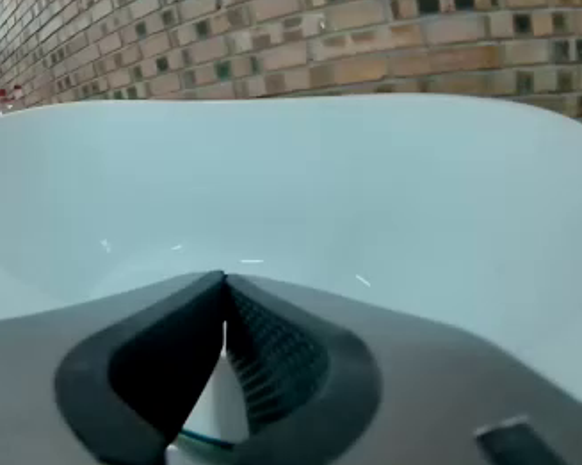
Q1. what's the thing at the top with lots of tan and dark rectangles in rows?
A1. it's a brick or brick-patterned wall.

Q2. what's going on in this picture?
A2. a dark gripper is pointing into a big smooth white basin, with a brick-patterned wall behind it.

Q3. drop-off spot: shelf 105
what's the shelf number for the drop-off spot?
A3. shelf 105

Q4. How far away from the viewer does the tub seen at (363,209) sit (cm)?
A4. It's about 57.6 centimetres away.

